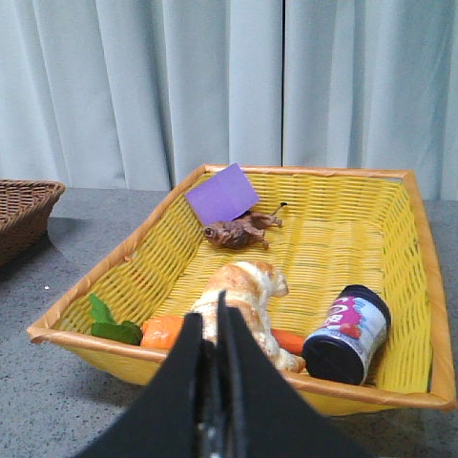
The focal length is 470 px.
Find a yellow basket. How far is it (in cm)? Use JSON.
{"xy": [355, 228], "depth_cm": 59.2}
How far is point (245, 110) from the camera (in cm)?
73.2
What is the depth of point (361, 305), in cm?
37.1
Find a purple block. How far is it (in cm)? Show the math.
Pixel: (225, 195)
Opposite edges: (196, 214), (248, 181)
Apparent span = √((248 − 196)² + (214 − 181)²) = 62 px
True span ≈ 7.8 cm
Depth = focal length × true span ÷ apparent span = 470 × 7.8 ÷ 62 = 59.1 cm
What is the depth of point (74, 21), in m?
0.745
